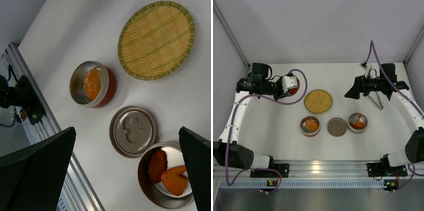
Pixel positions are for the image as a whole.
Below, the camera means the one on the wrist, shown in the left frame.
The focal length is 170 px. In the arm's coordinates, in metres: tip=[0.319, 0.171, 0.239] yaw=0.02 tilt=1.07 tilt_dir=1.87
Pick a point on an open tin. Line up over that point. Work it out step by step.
Open tin: at (140, 175)
Where the gripper would land: (177, 129)
Gap right in the picture ~ -0.063 m
Gap up in the picture ~ -0.088 m
Picture right, in the arm's axes = (cos(yaw), sin(yaw)) = (cos(0.02), sin(0.02)) = (1.000, 0.020)
Picture up, in the arm's axes = (-sin(yaw), cos(yaw)) = (-0.020, 1.000)
Move = gap right * picture right + gap up * picture up = -0.063 * (1.000, 0.020) + (-0.088) * (-0.020, 1.000) = (-0.061, -0.089) m
Target = tip + move = (0.319, 0.171) + (-0.061, -0.089) = (0.258, 0.082) m
Distance to move = sqrt((-0.061)**2 + (-0.089)**2) = 0.108 m
Lined up already (within 0.02 m)? 0.108 >= 0.02, so no
